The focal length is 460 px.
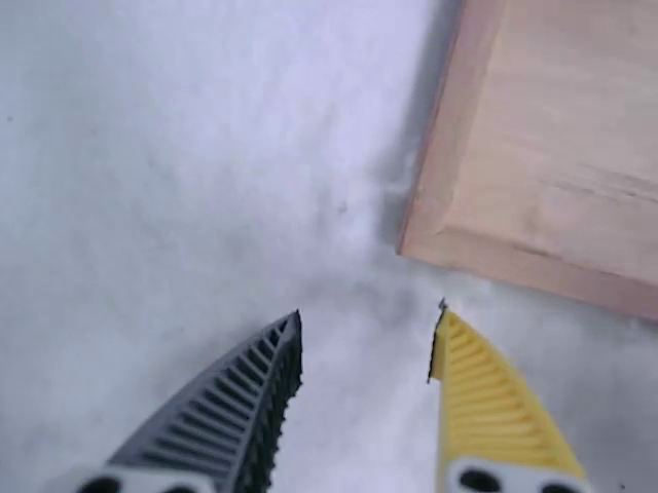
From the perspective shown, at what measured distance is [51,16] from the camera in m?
0.13

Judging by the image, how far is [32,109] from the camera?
130 millimetres

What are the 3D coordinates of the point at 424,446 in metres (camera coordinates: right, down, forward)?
(0.027, 0.057, 0.134)

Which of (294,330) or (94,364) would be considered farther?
(94,364)

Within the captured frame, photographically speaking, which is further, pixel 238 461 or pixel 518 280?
pixel 518 280

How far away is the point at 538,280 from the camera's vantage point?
0.412 feet

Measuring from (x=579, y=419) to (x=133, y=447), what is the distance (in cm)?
11.6

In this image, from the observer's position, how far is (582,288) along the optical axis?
0.13 m

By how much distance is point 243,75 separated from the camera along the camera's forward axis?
0.416ft

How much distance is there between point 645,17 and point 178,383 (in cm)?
16.1

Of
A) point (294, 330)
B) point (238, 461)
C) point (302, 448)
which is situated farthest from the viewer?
point (302, 448)

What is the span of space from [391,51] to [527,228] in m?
0.06

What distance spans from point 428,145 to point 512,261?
0.127 ft

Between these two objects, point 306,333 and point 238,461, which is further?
point 306,333

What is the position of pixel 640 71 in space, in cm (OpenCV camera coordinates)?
(8.2, -4.6, 12.2)

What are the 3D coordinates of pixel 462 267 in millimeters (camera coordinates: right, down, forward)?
(36, 6, 126)

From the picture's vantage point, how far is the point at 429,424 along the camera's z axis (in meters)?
0.13

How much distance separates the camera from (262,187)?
129 millimetres

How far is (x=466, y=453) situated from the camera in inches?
3.21

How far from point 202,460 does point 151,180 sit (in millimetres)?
80

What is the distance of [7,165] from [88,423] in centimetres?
7.8

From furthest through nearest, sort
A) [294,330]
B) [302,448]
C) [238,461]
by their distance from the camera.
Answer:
[302,448] > [294,330] > [238,461]

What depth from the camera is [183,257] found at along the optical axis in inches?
5.19
